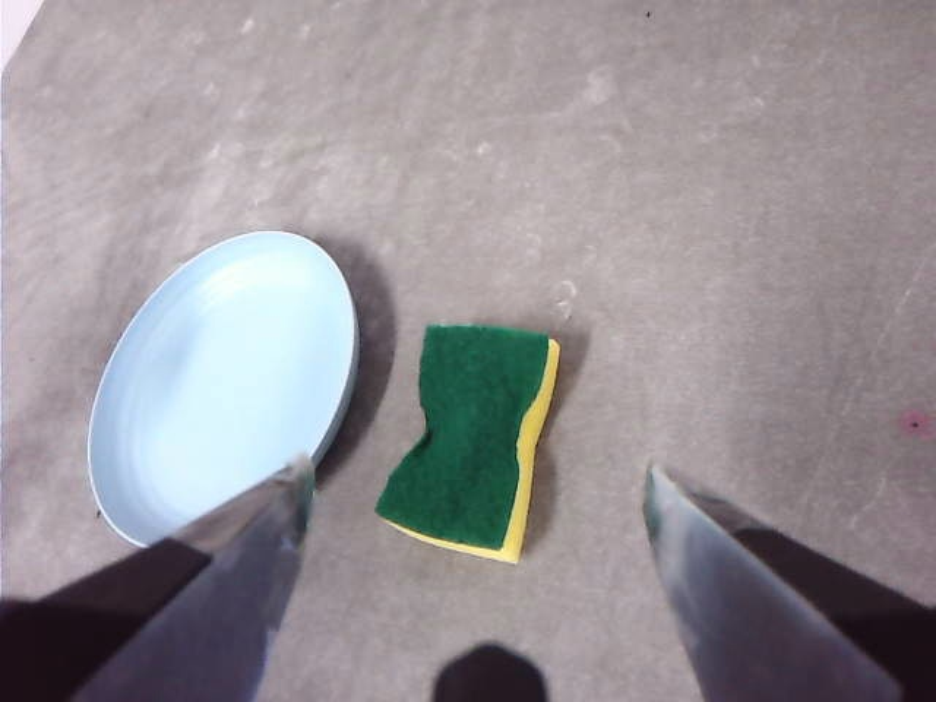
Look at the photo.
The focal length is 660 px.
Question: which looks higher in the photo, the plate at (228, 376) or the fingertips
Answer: the plate at (228, 376)

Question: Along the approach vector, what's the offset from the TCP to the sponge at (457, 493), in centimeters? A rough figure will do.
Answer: 13 centimeters

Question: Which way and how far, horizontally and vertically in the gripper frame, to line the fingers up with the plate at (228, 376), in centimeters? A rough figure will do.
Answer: 16 centimeters left and 10 centimeters down

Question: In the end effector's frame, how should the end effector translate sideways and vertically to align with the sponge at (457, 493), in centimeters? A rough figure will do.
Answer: 1 centimeter to the left, 9 centimeters down

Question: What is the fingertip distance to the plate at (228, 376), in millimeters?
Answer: 331 millimeters

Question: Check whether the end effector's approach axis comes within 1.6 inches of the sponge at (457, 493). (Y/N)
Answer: N

